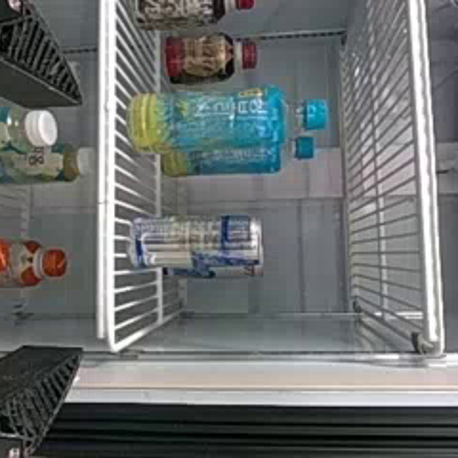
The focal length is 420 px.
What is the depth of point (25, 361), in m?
0.16
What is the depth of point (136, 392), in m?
0.30
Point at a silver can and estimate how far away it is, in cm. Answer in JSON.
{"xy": [187, 243], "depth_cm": 41.4}
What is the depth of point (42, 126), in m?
0.46
